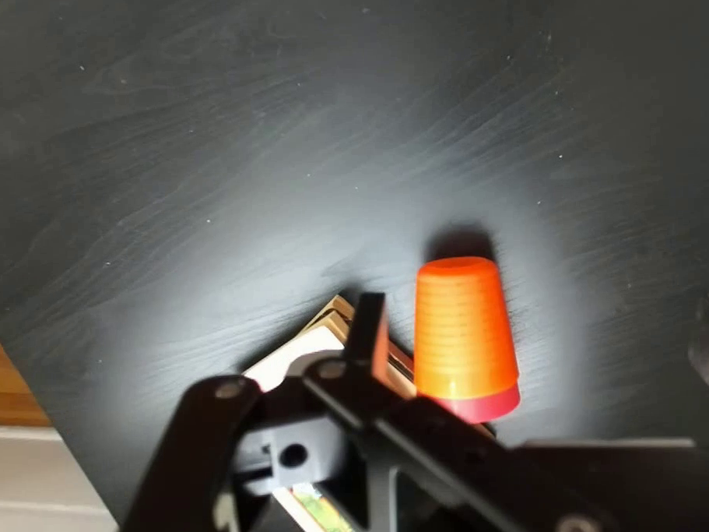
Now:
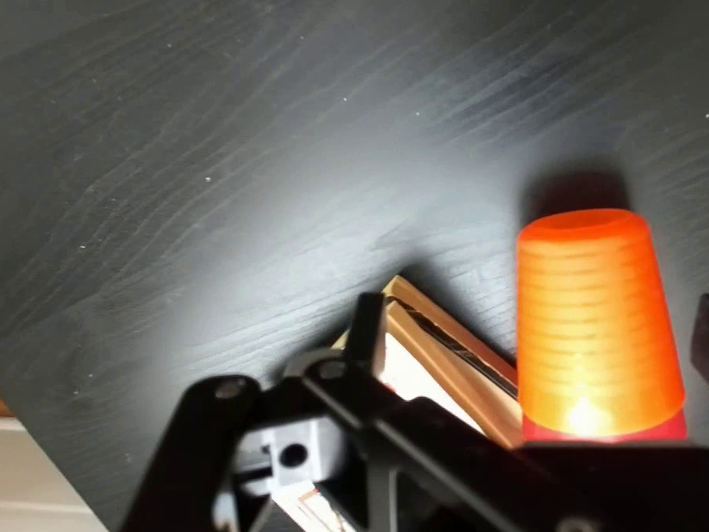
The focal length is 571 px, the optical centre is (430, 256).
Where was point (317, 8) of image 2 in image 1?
[294, 117]
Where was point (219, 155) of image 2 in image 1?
[218, 205]
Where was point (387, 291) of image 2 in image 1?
[330, 305]
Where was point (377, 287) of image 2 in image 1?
[322, 302]
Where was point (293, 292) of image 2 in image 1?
[262, 303]
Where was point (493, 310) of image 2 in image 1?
[402, 322]
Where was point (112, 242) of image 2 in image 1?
[131, 261]
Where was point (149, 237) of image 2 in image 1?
[159, 259]
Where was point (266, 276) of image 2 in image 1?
[243, 291]
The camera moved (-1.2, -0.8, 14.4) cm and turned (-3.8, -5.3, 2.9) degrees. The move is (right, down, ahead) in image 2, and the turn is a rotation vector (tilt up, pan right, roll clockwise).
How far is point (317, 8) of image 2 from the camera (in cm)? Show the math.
Match in image 1: (294, 117)
Lens distortion: small
Corrected for the turn = (294, 117) rotated by (3.8, 5.3, -2.9) degrees = (339, 85)
Disparity in y = 85 - 8 = 77 px
Pixels from centre = 85 - 256 = -171 px
Depth = (focal length · move down - pixels from centre · move ahead) / disparity = (571 · (-0.8) - (-171) · 14.4) / 77 = (-456.8 - (-2462.4)) / 77 = 2005.6 / 77 = 26.0 cm
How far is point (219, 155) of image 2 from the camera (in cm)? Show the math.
Match in image 1: (218, 205)
Lens distortion: small
Corrected for the turn = (218, 205) rotated by (3.8, 5.3, -2.9) degrees = (272, 178)
Disparity in x = 272 - 219 = 53 px
Pixels from centre = 272 - 430 = -158 px
Depth = (focal length · move right - pixels from centre · move ahead) / disparity = (571 · (-1.2) - (-158) · 14.4) / 53 = (-685.2 - (-2275.2)) / 53 = 1590 / 53 = 30.0 cm
